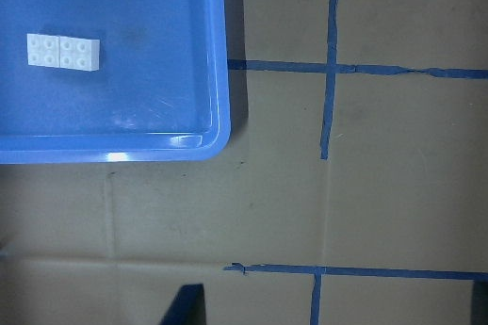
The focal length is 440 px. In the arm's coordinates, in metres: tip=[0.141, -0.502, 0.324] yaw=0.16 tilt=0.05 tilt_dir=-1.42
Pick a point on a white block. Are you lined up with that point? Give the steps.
White block: pixel (42, 46)
Where the gripper would land: (314, 138)
Error right in the picture ≈ -0.275 m
Error up in the picture ≈ 0.106 m
Picture right, in the arm's axes = (cos(yaw), sin(yaw)) = (cos(0.16), sin(0.16)) = (0.987, 0.159)
Picture up, in the arm's axes = (-sin(yaw), cos(yaw)) = (-0.159, 0.987)
Move = error right · picture right + error up · picture up = -0.275 · (0.987, 0.159) + 0.106 · (-0.159, 0.987) = (-0.288, 0.061) m
New position = tip + move = (0.141, -0.502) + (-0.288, 0.061) = (-0.147, -0.441) m
Length of the move = √((-0.288)² + 0.061²) = 0.294 m
Lined up (within 0.02 m)? 0.294 ≥ 0.02, so no
